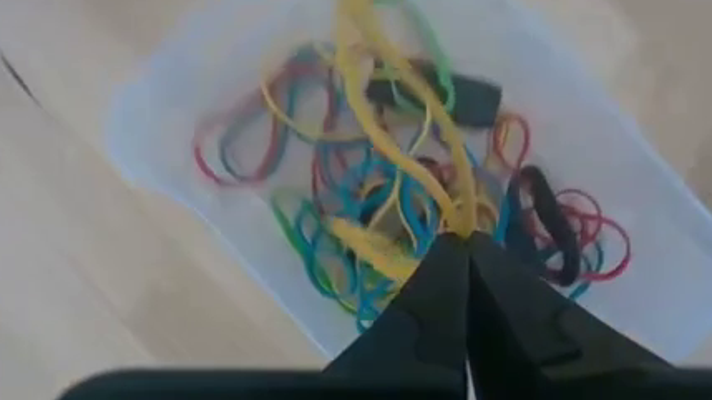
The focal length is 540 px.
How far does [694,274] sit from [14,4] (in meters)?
0.358

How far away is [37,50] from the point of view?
271 mm

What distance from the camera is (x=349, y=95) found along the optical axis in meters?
0.257

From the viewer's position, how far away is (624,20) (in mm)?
250

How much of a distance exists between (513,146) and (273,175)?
0.117 meters

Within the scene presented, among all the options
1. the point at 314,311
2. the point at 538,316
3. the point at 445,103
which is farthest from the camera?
the point at 314,311

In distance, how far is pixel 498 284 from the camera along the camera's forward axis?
0.265 feet

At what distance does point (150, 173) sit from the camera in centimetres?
26.8

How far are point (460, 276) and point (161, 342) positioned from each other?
0.223 meters

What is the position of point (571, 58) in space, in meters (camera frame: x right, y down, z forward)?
(0.106, -0.069, 0.253)

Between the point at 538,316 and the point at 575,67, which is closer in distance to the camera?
the point at 538,316

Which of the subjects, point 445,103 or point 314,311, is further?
point 314,311

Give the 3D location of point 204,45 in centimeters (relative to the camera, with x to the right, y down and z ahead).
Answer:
(-7.3, -7.5, 26.5)

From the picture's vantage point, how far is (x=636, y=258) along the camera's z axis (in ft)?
0.831

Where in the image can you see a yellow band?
[369, 48]

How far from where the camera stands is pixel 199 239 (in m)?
0.268

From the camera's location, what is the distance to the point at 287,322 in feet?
0.872

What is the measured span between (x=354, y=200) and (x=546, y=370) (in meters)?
0.198
